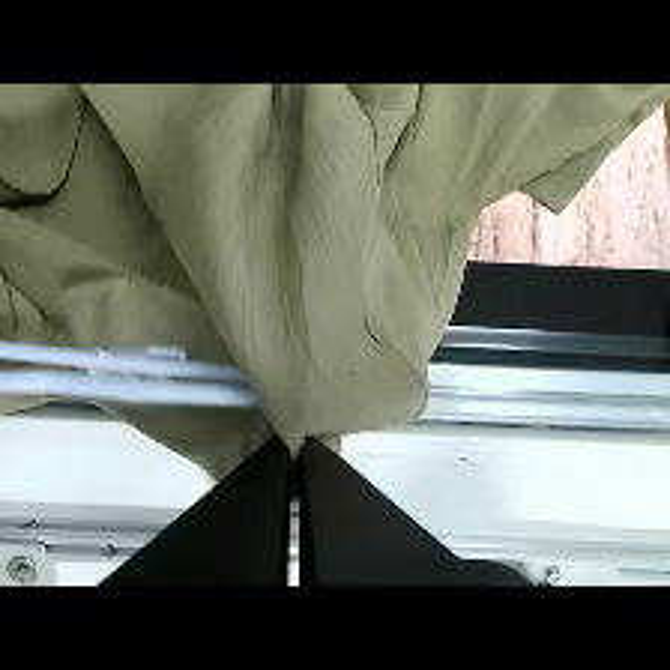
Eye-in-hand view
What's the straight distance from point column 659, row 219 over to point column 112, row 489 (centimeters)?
Straight line: 37.3 cm.

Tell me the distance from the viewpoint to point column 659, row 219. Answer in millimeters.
Depth: 392 mm.

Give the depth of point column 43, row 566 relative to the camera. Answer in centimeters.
47.6 cm or so.

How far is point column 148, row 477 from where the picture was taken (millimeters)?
Estimated at 452 mm.

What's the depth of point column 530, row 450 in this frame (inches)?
I'd say 17.2 in.

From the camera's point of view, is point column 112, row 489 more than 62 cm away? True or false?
False

